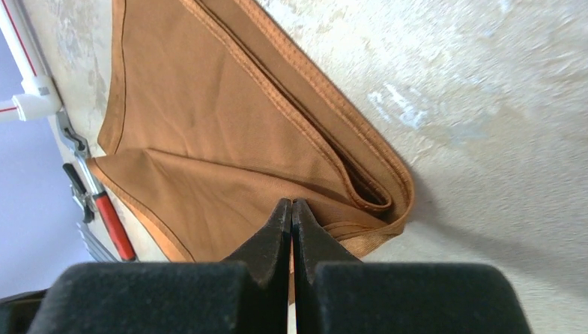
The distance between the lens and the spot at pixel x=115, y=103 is 30.8 cm.
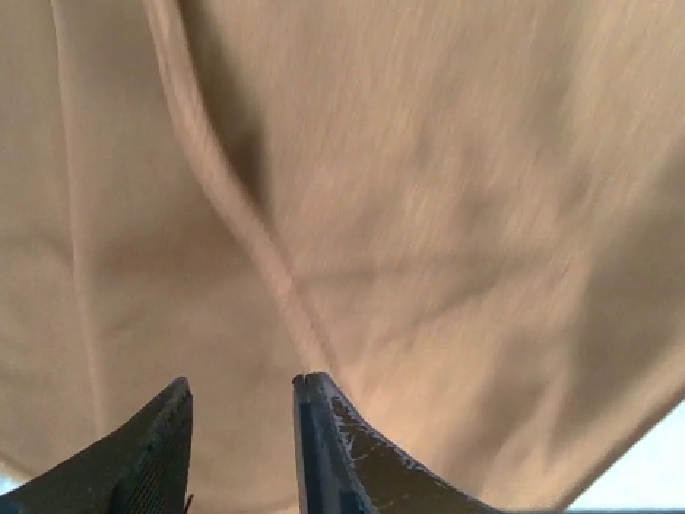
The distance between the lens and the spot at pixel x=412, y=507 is 7.5 cm.
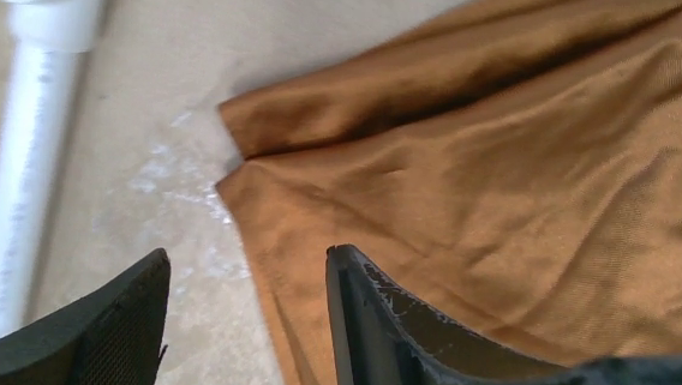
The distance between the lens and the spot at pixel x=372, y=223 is 23.0 cm.
